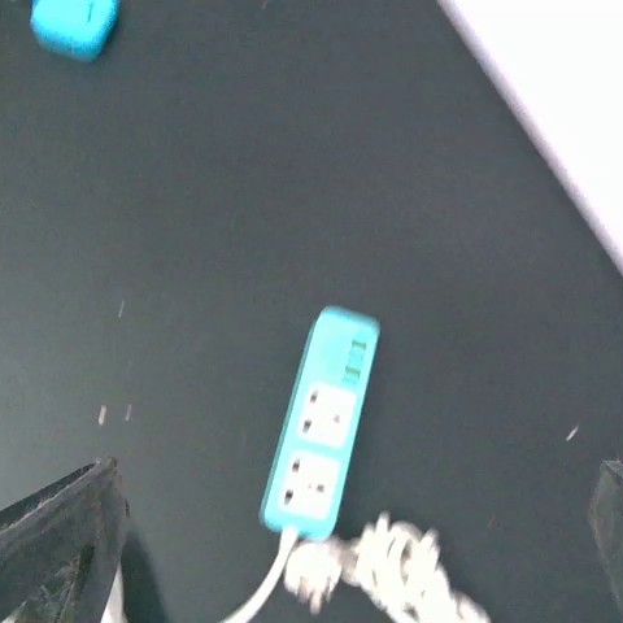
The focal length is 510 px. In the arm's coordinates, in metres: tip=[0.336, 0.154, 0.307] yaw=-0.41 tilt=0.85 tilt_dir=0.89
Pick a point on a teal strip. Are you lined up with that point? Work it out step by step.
Teal strip: pixel (321, 443)
Where the gripper would land if lowered vertically: (239, 500)
Error right in the image ≈ 0.051 m
Error up in the image ≈ 0.038 m
Image right, in the arm's axes = (cos(yaw), sin(yaw)) = (cos(-0.41), sin(-0.41)) = (0.917, -0.399)
Image up, in the arm's axes = (-sin(yaw), cos(yaw)) = (0.399, 0.917)
Move = error right · image right + error up · image up = 0.051 · (0.917, -0.399) + 0.038 · (0.399, 0.917) = (0.062, 0.014) m
Goal = tip + move = (0.336, 0.154) + (0.062, 0.014) = (0.398, 0.168) m
Length of the move = √(0.062² + 0.014²) = 0.064 m
Lined up (within 0.02 m)? 0.064 ≥ 0.02, so no
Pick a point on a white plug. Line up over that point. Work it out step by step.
White plug: pixel (317, 573)
Where the gripper would land if lowered vertically: (239, 500)
Error right in the image ≈ 0.051 m
Error up in the image ≈ -0.045 m
Image right, in the arm's axes = (cos(yaw), sin(yaw)) = (cos(-0.41), sin(-0.41)) = (0.917, -0.399)
Image up, in the arm's axes = (-sin(yaw), cos(yaw)) = (0.399, 0.917)
Move = error right · image right + error up · image up = 0.051 · (0.917, -0.399) + (-0.045) · (0.399, 0.917) = (0.029, -0.062) m
Goal = tip + move = (0.336, 0.154) + (0.029, -0.062) = (0.365, 0.092) m
Length of the move = √(0.029² + (-0.062)²) = 0.068 m
Lined up before the move (within 0.02 m)? 0.068 ≥ 0.02, so no
